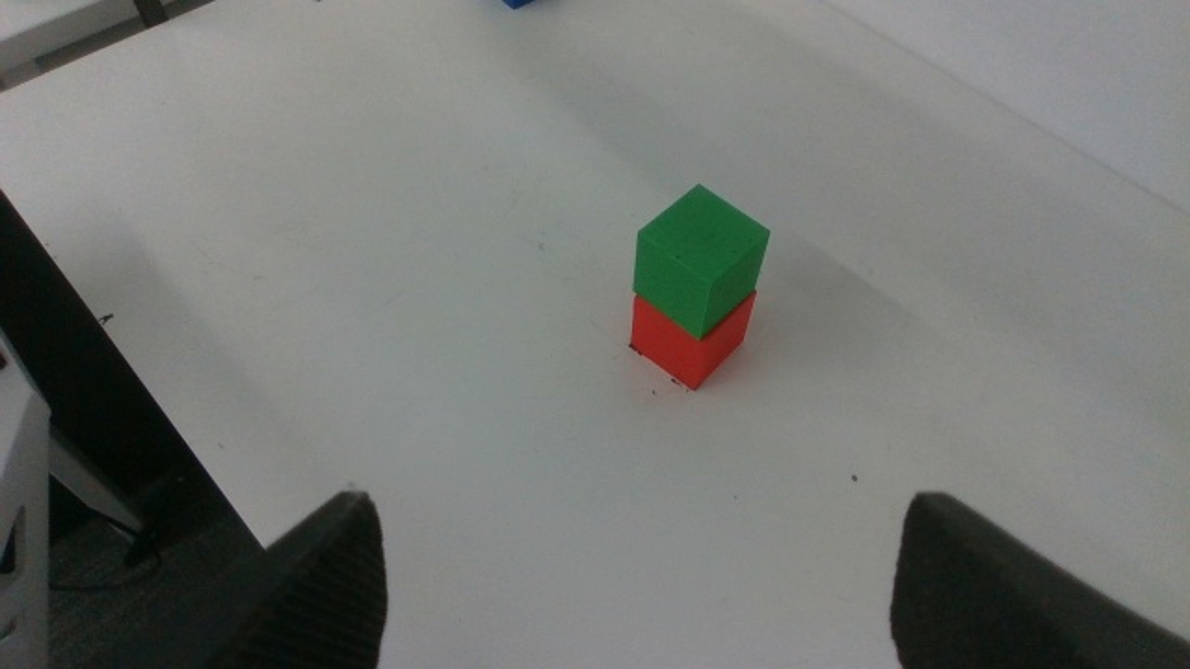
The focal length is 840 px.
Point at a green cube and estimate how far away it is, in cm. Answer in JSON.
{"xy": [700, 244], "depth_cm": 43.3}
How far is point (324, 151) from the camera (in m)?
0.61
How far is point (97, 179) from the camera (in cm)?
58.0
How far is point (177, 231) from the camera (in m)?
0.56
